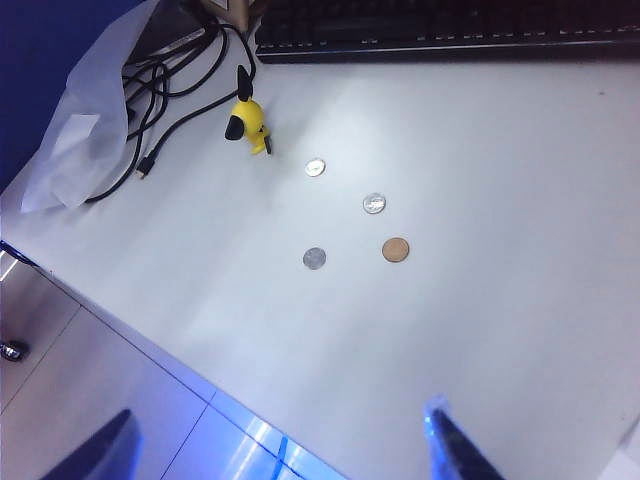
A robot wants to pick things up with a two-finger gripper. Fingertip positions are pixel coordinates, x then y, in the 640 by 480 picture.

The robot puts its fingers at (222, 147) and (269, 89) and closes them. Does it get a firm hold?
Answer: Yes

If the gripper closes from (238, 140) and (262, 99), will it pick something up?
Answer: No

